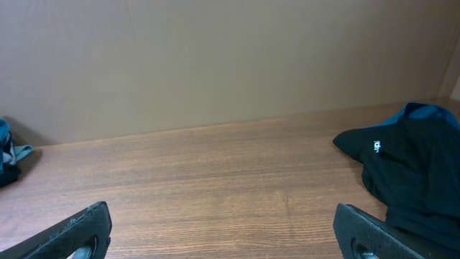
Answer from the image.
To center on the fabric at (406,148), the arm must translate right.
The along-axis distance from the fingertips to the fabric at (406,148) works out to 24.3 cm.
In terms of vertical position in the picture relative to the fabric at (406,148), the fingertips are further down.
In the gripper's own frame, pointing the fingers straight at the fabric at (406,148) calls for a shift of 27.5 cm to the right and 10.5 cm down.
